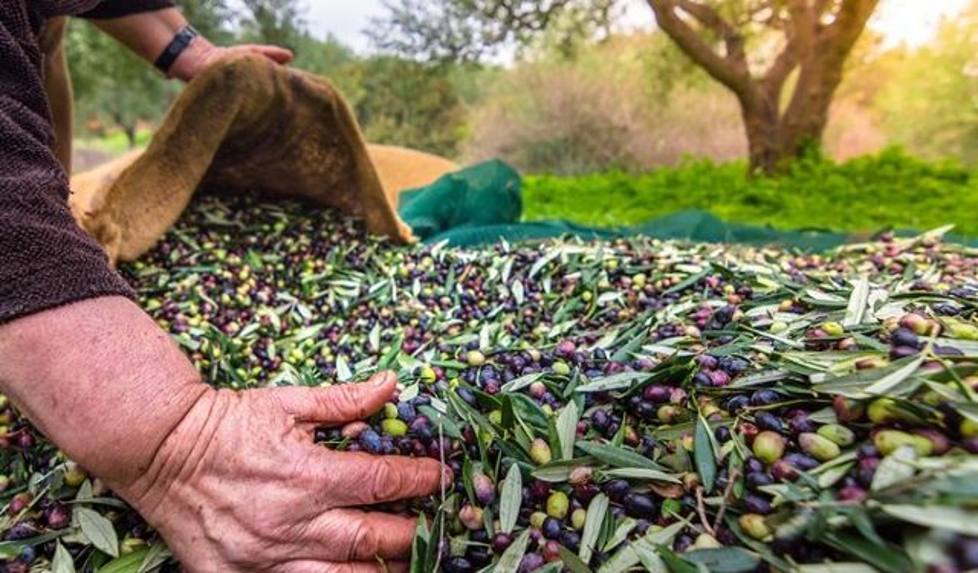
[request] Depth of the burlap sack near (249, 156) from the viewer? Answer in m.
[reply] 1.69 metres
